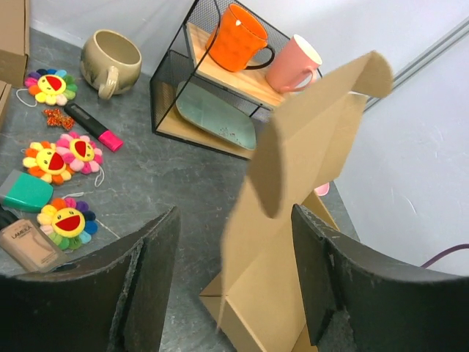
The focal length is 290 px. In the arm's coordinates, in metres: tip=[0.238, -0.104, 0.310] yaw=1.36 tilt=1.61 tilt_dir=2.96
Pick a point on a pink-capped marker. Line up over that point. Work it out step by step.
Pink-capped marker: at (85, 120)
Going straight down, the gripper lands at: (81, 335)
Error right in the picture ≈ -0.105 m
Error up in the picture ≈ 0.302 m
Picture right, in the arm's axes = (cos(yaw), sin(yaw)) = (cos(1.36), sin(1.36)) = (0.209, 0.978)
Picture up, in the arm's axes = (-sin(yaw), cos(yaw)) = (-0.978, 0.209)
Move = error right × picture right + error up × picture up = -0.105 × (0.209, 0.978) + 0.302 × (-0.978, 0.209) = (-0.317, -0.040) m
Goal = tip + move = (0.238, -0.104) + (-0.317, -0.040) = (-0.079, -0.144) m
Length of the move = √((-0.317)² + (-0.040)²) = 0.320 m
Lined up before moving (within 0.02 m)? 0.320 ≥ 0.02, so no
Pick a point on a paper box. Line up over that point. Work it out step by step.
Paper box: at (254, 302)
Going straight down, the gripper lands at: (81, 335)
Error right in the picture ≈ 0.238 m
Error up in the picture ≈ 0.078 m
Picture right, in the arm's axes = (cos(yaw), sin(yaw)) = (cos(1.36), sin(1.36)) = (0.209, 0.978)
Picture up, in the arm's axes = (-sin(yaw), cos(yaw)) = (-0.978, 0.209)
Move = error right × picture right + error up × picture up = 0.238 × (0.209, 0.978) + 0.078 × (-0.978, 0.209) = (-0.027, 0.249) m
Goal = tip + move = (0.238, -0.104) + (-0.027, 0.249) = (0.211, 0.145) m
Length of the move = √((-0.027)² + 0.249²) = 0.250 m
Lined up before moving (within 0.02 m)? 0.250 ≥ 0.02, so no
